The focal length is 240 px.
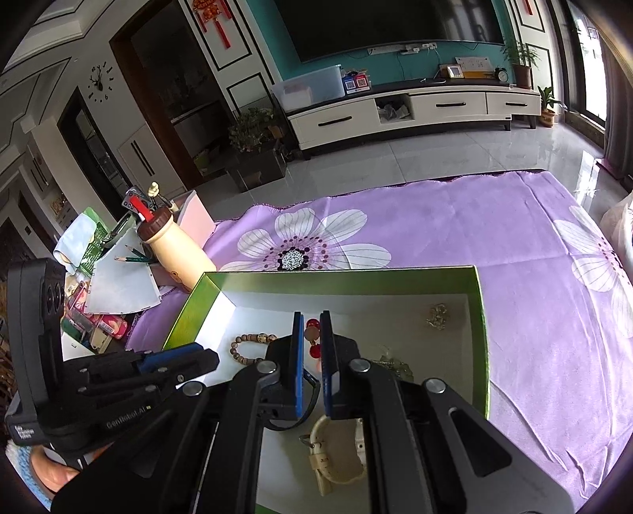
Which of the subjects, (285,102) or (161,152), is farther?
(161,152)

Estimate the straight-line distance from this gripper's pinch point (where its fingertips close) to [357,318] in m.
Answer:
0.122

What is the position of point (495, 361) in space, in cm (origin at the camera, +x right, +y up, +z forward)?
(16.2, -9.4, 15.6)

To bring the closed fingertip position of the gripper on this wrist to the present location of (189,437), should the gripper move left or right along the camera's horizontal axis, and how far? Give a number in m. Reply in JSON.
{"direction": "left", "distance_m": 0.035}

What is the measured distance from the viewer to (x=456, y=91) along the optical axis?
3.741 feet

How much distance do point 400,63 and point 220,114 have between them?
2.753 m

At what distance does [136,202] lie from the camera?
11.46 inches

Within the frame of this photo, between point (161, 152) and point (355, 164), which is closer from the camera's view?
point (355, 164)

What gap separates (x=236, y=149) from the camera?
1.720 metres

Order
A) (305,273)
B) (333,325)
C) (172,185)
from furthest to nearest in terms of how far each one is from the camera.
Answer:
(172,185), (333,325), (305,273)

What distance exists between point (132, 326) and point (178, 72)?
12.787 feet

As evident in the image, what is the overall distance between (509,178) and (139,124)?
2844 mm

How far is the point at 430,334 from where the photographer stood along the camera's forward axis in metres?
0.199

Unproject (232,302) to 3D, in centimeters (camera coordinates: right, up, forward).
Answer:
(-10.6, -6.0, 30.2)

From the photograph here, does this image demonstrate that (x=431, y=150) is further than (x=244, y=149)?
No

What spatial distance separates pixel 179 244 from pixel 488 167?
4.808ft

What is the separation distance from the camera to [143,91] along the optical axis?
157.6 cm

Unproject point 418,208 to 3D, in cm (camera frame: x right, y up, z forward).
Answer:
(15.4, 7.1, 32.9)

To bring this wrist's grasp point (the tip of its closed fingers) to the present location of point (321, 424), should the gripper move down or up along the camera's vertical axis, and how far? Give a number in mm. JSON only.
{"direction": "down", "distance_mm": 96}

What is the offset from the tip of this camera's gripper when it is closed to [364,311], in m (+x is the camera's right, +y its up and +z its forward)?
(0.049, -0.017, 0.104)

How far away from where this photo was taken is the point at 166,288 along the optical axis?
0.397 m

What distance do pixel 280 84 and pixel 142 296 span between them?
1555 mm

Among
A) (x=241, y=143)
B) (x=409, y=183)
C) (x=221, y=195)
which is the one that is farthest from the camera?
(x=221, y=195)

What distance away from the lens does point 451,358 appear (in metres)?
0.176

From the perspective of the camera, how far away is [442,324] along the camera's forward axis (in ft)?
0.641

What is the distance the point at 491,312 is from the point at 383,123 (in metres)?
1.605

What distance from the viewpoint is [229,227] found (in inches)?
18.23
